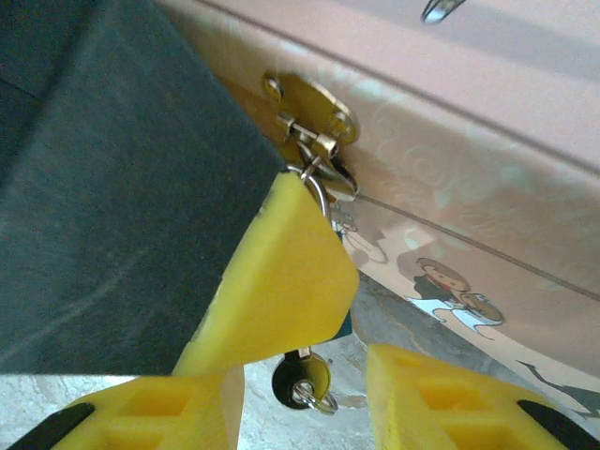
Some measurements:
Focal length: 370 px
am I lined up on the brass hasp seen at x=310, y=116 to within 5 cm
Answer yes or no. no
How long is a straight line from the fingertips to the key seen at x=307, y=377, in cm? The key seen at x=307, y=377 lies roughly 0.6 cm from the fingertips.
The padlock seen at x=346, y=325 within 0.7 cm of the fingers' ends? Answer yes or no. no
